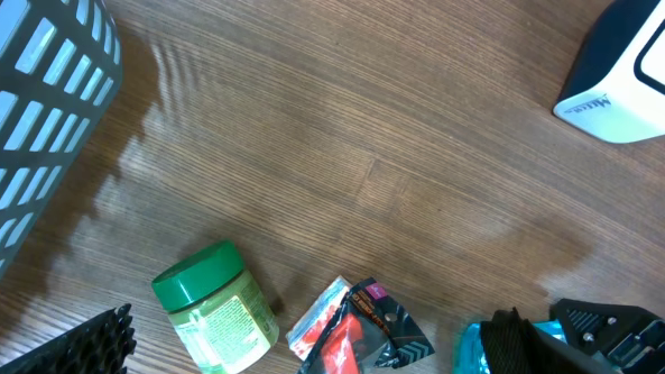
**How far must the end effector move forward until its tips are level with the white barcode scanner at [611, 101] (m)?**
0.236 metres.

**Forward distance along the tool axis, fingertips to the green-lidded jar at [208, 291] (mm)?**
122 millimetres.

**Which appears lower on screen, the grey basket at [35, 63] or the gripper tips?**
The gripper tips.

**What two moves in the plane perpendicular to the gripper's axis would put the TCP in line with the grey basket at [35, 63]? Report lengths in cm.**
Left: 11.6 centimetres; up: 5.8 centimetres.

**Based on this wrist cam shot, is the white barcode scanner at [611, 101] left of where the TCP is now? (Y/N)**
N.

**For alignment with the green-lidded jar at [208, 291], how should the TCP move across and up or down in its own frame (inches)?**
Left: 2.6 inches; down: 3.5 inches.

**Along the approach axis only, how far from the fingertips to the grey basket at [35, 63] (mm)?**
95 millimetres.

